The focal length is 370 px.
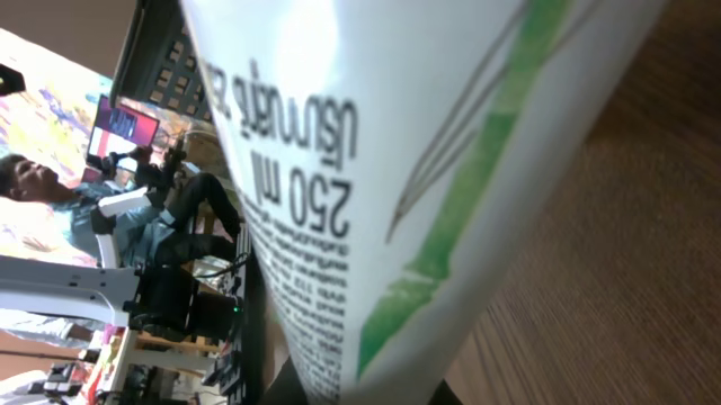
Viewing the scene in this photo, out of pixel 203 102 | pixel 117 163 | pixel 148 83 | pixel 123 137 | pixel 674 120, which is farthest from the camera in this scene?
pixel 123 137

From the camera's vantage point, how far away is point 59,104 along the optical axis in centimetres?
248.8

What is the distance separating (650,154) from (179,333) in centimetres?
53.5

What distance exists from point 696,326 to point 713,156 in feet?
0.280

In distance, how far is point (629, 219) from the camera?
20.4cm

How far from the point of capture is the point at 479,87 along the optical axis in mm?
43

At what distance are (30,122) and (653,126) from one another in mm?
3347

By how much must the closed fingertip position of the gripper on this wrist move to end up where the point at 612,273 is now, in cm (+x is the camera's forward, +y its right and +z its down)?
(10.6, 14.1, 0.5)

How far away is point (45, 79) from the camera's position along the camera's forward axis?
2.424 metres

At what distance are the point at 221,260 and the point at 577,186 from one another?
1.662 metres

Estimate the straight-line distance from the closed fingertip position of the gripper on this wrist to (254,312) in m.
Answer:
0.497

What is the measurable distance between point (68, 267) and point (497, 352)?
1.623 feet

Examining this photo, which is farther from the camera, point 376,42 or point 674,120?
point 674,120

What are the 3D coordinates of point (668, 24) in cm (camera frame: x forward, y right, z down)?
(22.4, 19.2, -11.0)

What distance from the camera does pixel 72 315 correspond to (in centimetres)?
45.0

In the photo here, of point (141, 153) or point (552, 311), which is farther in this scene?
point (141, 153)

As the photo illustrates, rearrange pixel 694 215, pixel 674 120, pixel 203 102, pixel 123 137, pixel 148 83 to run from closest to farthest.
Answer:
1. pixel 694 215
2. pixel 674 120
3. pixel 148 83
4. pixel 203 102
5. pixel 123 137

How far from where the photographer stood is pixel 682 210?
186mm

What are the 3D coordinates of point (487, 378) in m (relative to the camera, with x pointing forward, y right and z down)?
(0.237, 0.085, 0.115)

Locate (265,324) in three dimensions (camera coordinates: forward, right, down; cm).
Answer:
(53.2, -13.4, 17.9)

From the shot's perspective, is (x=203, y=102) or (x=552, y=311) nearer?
(x=552, y=311)

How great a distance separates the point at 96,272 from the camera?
0.457m

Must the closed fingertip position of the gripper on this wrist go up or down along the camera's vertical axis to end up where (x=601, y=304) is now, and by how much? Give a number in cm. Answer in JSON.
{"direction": "down", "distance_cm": 2.2}

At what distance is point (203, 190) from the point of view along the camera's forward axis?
215.3 cm

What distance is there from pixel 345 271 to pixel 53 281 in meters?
0.523

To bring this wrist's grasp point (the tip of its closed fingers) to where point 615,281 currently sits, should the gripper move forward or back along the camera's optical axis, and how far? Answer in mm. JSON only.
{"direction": "forward", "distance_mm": 103}

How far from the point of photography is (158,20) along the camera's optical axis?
1.307 ft
